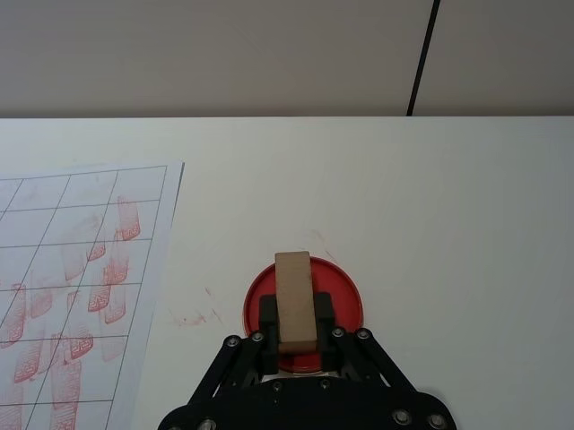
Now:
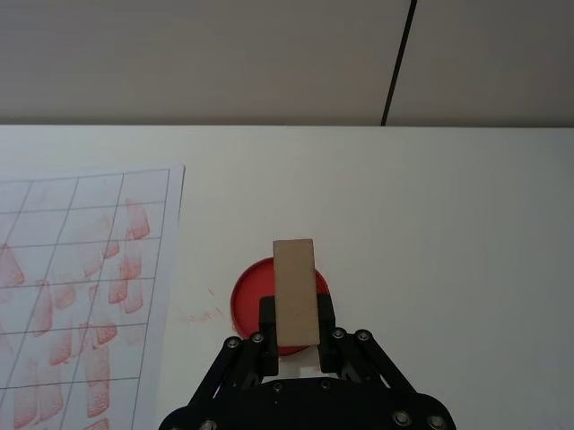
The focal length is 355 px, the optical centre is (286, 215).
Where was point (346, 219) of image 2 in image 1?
[363, 219]
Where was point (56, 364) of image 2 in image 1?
[20, 381]
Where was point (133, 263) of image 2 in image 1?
[118, 267]
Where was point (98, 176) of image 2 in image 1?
[91, 174]
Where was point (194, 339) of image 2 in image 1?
[179, 356]
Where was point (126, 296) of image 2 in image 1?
[107, 303]
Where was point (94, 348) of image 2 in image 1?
[65, 362]
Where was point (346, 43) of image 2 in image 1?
[361, 18]
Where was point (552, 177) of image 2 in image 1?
out of view
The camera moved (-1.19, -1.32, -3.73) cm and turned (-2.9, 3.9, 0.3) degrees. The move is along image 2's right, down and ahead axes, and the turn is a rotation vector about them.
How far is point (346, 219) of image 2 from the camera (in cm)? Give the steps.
Same point in image 1: (363, 219)
Lens distortion: small
With the camera's turn undone = (363, 219) rotated by (2.9, -3.9, -0.3) degrees = (338, 201)
Disparity in y = 201 - 219 = -18 px
Pixels from centre = 201 - 215 = -14 px
Depth = (focal length * move down - pixels from centre * move ahead) / disparity = (355 * (-1.32) - (-14) * (-3.73)) / (-18) = (-468.6 - 52.22) / (-18) = -520.82 / (-18) = 28.9 cm
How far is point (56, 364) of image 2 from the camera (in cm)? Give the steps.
Same point in image 1: (20, 381)
Lens distortion: small
With the camera's turn undone = (20, 381) rotated by (2.9, -3.9, -0.3) degrees = (-12, 369)
Disparity in x = -12 - 56 = -68 px
Pixels from centre = -12 - 286 = -298 px
Depth = (focal length * move right - pixels from centre * move ahead) / disparity = (355 * (-1.19) - (-298) * (-3.73)) / (-68) = (-422.45 - 1111.54) / (-68) = -1533.99 / (-68) = 22.6 cm
